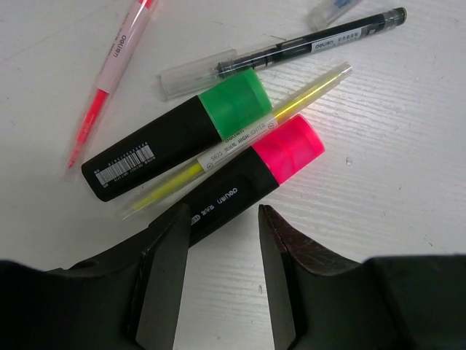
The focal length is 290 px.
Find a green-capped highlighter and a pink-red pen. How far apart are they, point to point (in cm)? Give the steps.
Green-capped highlighter: at (219, 112), depth ≈ 14.5 cm
Pink-red pen: at (136, 20), depth ≈ 14.8 cm
Offset across the image ≈ 6.6 cm
Depth offset = 14.8 - 14.5 = 0.3 cm
Straight-line distance = √(offset across the image² + depth offset²) = √(6.6² + 0.3²) = 6.6 cm
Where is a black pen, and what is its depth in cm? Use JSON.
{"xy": [199, 74], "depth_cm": 15.3}
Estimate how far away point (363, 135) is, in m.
0.170
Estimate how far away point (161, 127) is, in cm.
14.6
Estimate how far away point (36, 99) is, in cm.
15.1
